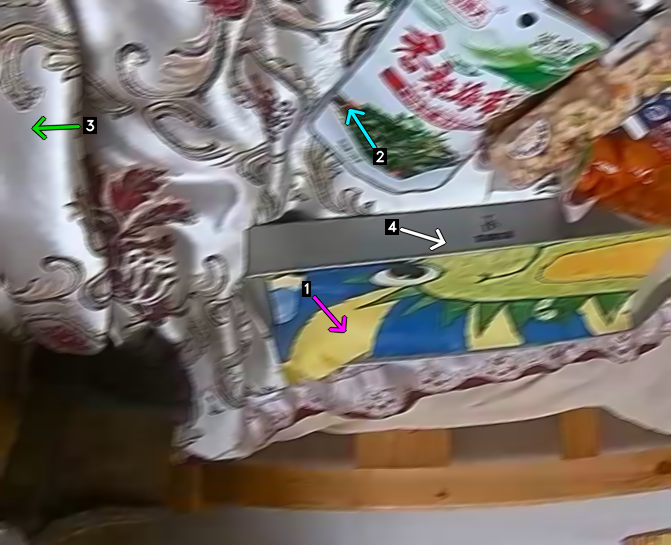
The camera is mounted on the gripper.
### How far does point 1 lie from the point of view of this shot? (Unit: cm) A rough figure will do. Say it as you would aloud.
sixty-four centimetres

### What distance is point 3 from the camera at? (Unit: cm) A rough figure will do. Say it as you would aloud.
thirty-two centimetres

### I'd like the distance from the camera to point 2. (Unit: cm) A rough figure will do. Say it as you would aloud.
thirty-four centimetres

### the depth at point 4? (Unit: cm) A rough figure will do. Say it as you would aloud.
forty-three centimetres

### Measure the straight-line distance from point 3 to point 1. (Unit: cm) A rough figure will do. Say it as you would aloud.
thirty-eight centimetres

